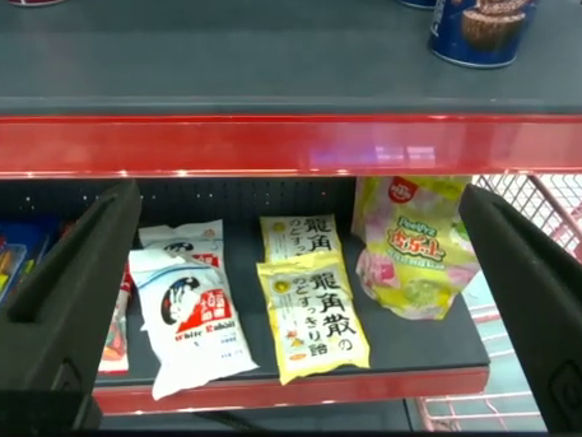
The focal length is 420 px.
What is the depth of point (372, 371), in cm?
53.2
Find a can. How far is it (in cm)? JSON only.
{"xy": [485, 5], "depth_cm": 27.1}
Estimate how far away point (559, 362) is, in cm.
8.6
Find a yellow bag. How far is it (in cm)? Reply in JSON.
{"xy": [319, 336], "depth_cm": 53.7}
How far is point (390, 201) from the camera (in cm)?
53.2
